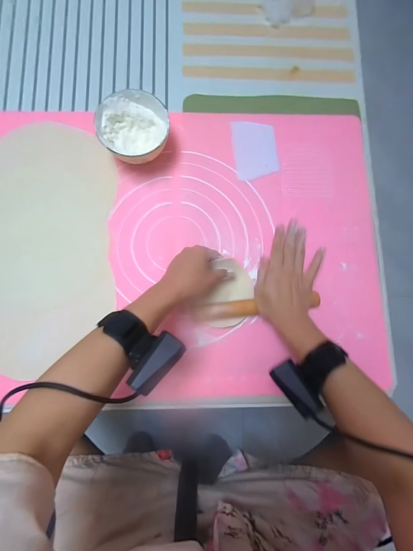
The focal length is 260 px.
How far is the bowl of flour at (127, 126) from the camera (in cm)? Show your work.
Edges: (131, 89), (131, 164)
Physical size ~ 12.9 cm
Size in pixels = 164 - 89 = 75 px
Distance from the camera = focal length * physical size / size in pixels = 260 * 12.9 / 75 = 44.7 cm
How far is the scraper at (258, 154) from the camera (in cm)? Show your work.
Edges: (248, 121), (248, 181)
Physical size ~ 11.1 cm
Size in pixels = 181 - 121 = 60 px
Distance from the camera = focal length * physical size / size in pixels = 260 * 11.1 / 60 = 48.1 cm
